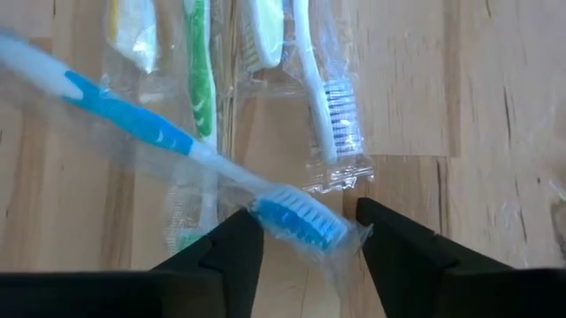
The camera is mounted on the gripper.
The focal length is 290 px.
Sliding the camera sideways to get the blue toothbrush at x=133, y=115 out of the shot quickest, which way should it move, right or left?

right

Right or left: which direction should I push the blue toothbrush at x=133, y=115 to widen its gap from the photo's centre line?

left

